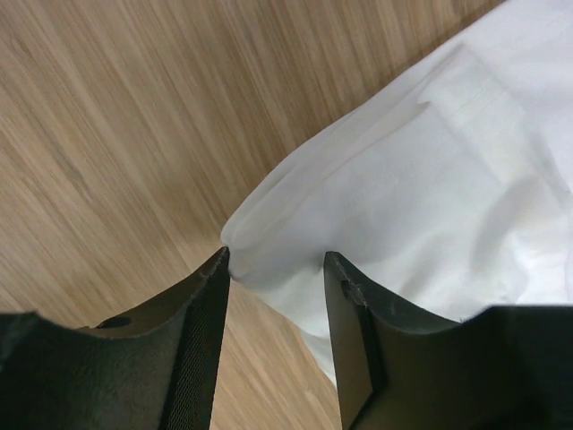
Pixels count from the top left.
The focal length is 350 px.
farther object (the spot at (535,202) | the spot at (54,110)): the spot at (535,202)
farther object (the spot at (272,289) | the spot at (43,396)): the spot at (272,289)
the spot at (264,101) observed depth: 13.8 cm
